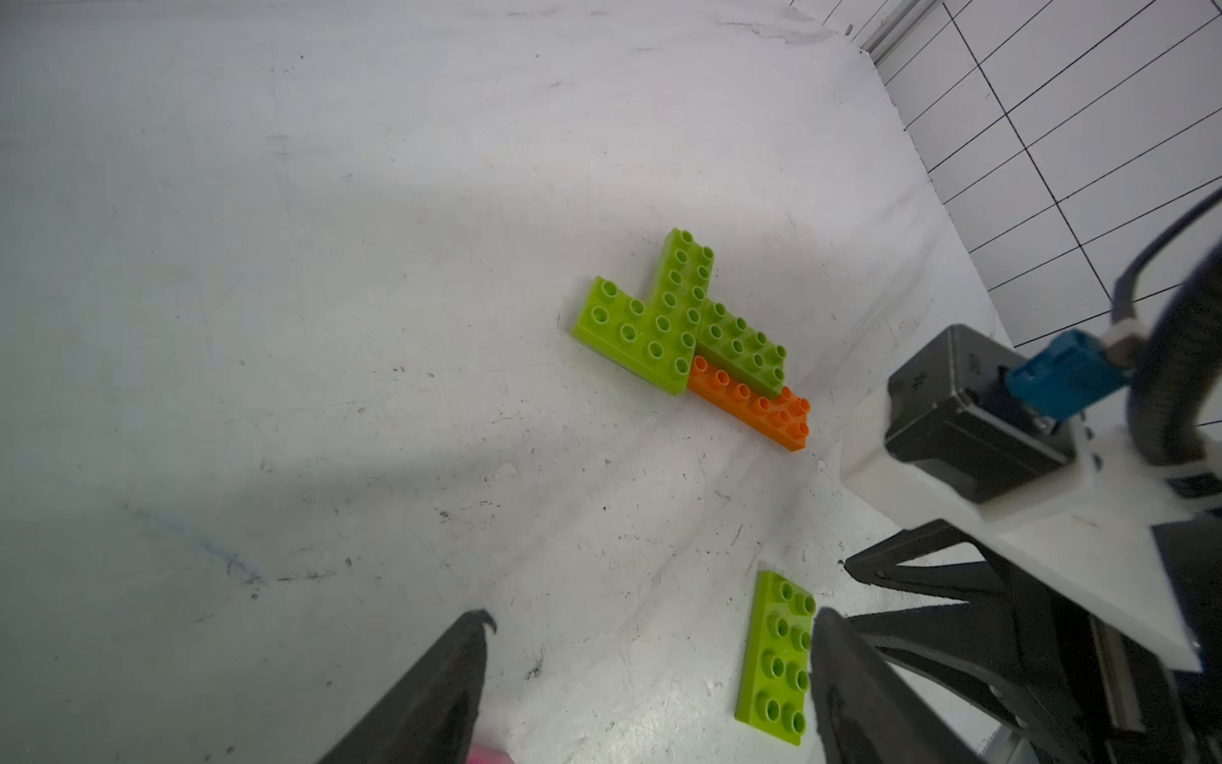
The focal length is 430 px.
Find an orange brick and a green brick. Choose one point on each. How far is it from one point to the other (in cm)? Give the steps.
Orange brick: at (778, 417), depth ≈ 25.3 cm
Green brick: at (732, 343), depth ≈ 24.5 cm
Gap in the image plane ≈ 5.0 cm
Depth gap = 25.3 − 24.5 = 0.8 cm
Straight-line distance = √(gap in the image plane² + depth gap²) = √(5.0² + 0.8²) = 5.1 cm
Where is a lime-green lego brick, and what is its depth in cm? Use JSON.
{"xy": [774, 688], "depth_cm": 19.7}
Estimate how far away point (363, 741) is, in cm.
6.1
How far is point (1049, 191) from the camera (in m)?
0.542
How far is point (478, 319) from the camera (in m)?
0.194
